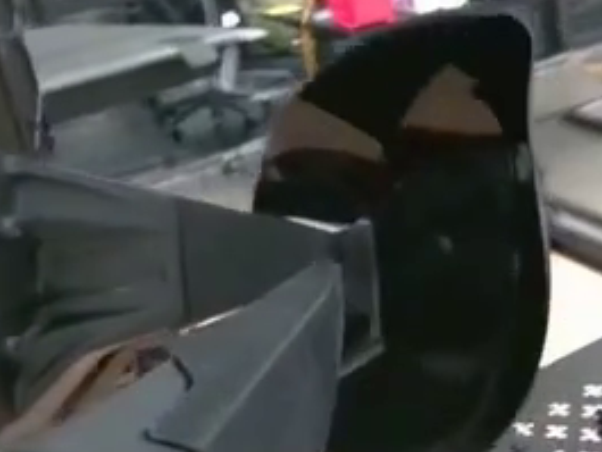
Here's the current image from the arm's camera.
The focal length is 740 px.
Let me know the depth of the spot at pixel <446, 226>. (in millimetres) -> 147 millimeters
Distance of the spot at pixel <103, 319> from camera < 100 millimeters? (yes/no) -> no
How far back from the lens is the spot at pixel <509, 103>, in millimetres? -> 130 millimeters
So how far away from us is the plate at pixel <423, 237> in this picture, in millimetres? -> 152 millimeters
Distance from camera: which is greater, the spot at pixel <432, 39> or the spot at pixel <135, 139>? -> the spot at pixel <135, 139>
